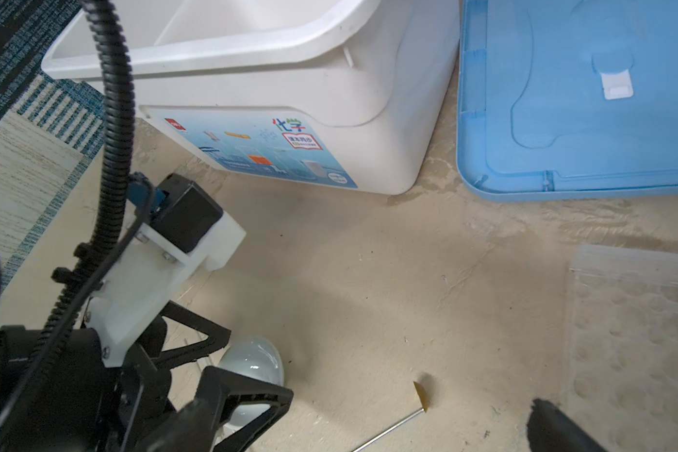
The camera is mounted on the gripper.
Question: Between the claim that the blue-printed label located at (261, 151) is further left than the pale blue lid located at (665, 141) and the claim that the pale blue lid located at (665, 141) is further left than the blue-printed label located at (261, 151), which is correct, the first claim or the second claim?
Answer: The first claim.

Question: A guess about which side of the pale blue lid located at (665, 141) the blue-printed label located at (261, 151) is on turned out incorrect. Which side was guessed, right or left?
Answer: Right.

